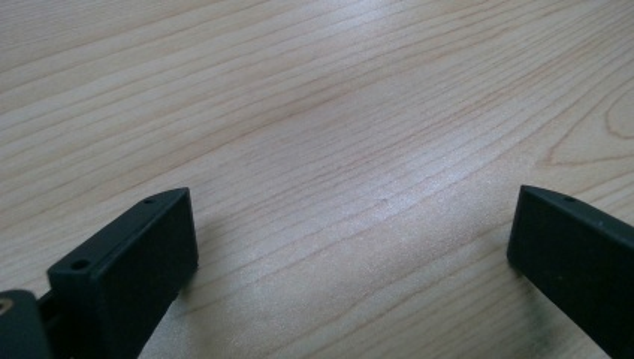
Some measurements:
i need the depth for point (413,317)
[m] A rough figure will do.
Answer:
0.09 m.
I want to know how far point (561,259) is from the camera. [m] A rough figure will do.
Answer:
0.07 m.
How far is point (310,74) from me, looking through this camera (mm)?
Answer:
128 mm.
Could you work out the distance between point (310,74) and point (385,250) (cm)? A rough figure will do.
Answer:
7 cm.
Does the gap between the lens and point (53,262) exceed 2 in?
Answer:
Yes.
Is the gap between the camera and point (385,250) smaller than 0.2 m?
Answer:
Yes.
